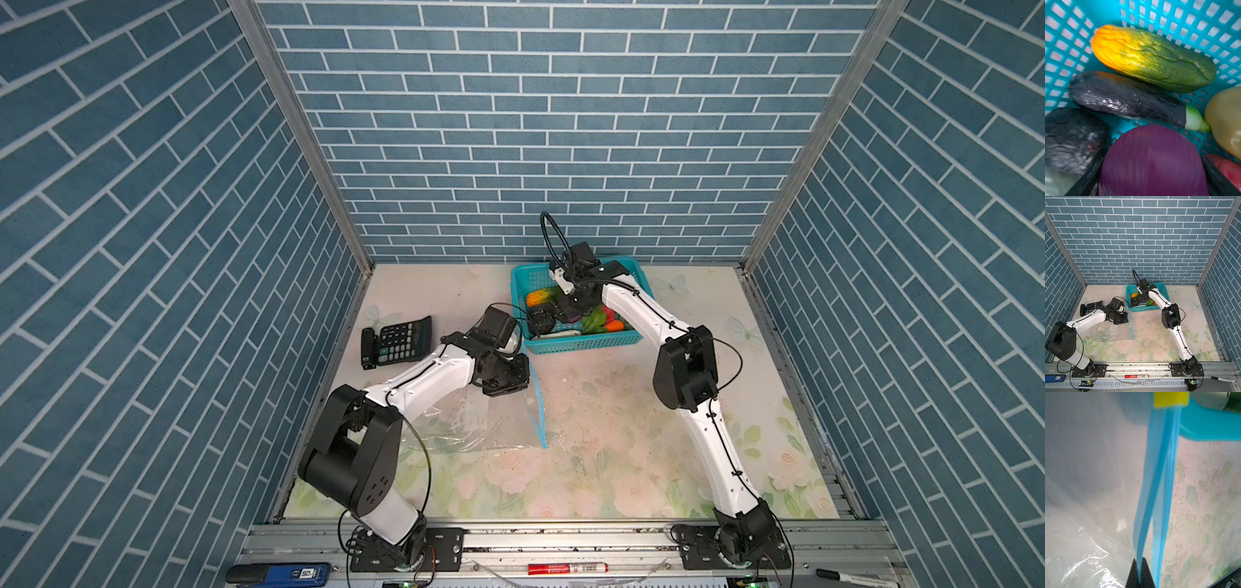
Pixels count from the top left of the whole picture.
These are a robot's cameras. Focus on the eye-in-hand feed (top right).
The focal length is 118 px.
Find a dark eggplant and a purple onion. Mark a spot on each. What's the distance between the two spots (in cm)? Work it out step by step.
Dark eggplant: at (1124, 98), depth ~ 10.9 cm
Purple onion: at (1152, 155), depth ~ 6.4 cm
Difference across the image ~ 3.7 cm
Depth difference = 10.9 - 6.4 = 4.5 cm
Distance = sqrt(difference across the image**2 + depth difference**2) = sqrt(3.7**2 + 4.5**2) = 5.8 cm
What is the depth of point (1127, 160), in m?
0.065
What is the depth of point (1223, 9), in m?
0.080
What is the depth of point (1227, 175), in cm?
10.6
